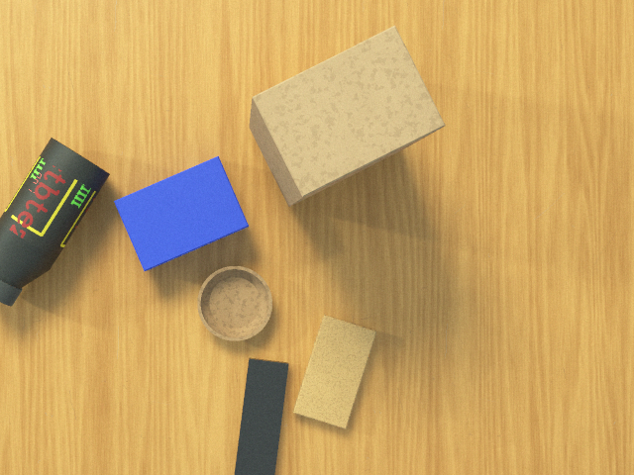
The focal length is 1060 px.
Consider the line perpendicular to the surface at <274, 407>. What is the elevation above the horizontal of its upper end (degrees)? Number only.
90

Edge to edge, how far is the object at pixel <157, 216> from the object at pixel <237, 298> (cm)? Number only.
1.9

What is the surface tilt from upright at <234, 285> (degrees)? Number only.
90

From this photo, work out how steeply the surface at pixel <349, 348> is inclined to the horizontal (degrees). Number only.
0

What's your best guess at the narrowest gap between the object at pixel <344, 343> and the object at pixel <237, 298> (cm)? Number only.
3.6

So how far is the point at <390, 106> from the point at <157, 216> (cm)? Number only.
19.7

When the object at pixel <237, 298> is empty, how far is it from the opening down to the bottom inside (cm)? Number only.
1.0

